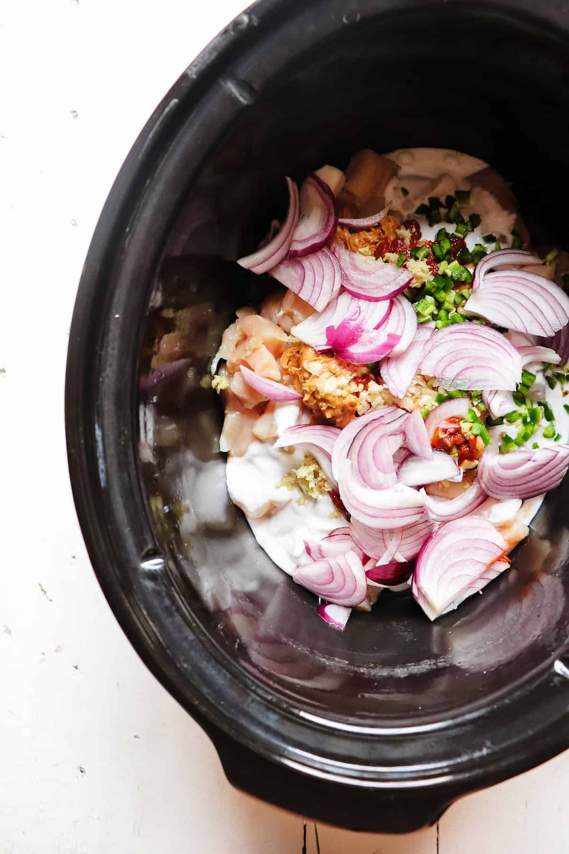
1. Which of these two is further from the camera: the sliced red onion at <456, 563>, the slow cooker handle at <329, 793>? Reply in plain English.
I'd go with the sliced red onion.
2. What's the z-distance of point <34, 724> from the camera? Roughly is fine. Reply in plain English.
Its depth is about 488 mm.
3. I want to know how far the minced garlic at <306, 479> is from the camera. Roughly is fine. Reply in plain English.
About 448 mm.
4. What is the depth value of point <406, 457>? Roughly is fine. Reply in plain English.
Around 445 mm.
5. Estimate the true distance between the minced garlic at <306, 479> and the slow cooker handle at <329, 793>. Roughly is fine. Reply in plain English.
My estimate is 146 mm.
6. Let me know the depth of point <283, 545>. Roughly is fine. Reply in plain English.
About 460 mm from the camera.
